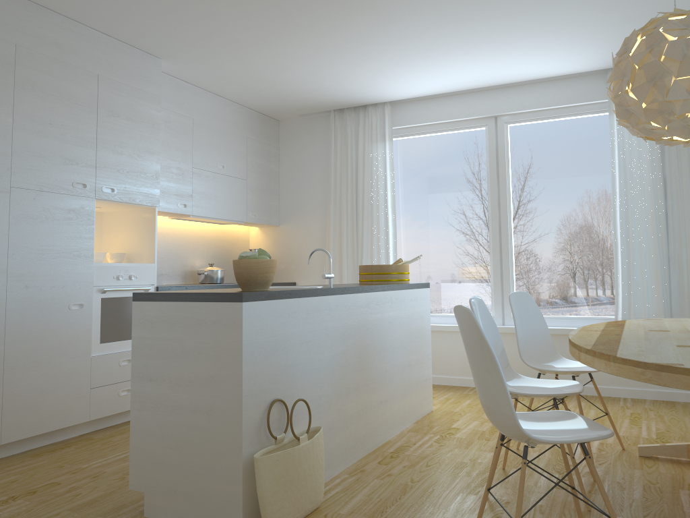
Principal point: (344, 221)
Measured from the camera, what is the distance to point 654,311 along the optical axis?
4.66 meters

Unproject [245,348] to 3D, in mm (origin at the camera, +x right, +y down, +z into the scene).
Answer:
(-401, 512, 2404)

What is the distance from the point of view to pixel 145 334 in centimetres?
262

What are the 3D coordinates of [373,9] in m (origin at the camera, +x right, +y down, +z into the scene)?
(0.18, -1.35, 3.81)

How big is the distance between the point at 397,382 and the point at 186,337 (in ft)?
5.77

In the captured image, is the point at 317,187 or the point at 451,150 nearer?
the point at 451,150

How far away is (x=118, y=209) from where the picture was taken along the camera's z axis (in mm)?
4577

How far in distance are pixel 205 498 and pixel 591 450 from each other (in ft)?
7.29

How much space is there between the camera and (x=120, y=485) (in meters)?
2.94

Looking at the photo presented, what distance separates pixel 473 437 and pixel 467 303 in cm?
195

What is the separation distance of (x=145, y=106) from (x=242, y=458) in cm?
296

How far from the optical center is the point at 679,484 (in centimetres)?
284

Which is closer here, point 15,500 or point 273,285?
point 15,500

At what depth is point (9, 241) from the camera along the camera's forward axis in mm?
3431

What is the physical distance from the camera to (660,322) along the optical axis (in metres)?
3.33

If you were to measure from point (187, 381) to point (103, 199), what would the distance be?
6.61 feet

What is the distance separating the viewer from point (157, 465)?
8.31ft

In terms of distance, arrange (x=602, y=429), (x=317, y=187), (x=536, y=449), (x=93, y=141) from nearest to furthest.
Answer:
(x=602, y=429) → (x=536, y=449) → (x=93, y=141) → (x=317, y=187)

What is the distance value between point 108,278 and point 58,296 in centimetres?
42

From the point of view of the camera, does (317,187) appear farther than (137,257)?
Yes

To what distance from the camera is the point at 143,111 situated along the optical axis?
4430 millimetres

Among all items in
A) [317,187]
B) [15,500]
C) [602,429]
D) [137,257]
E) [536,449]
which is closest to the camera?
[602,429]

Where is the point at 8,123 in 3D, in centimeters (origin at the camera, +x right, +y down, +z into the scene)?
(-195, -57, 346)
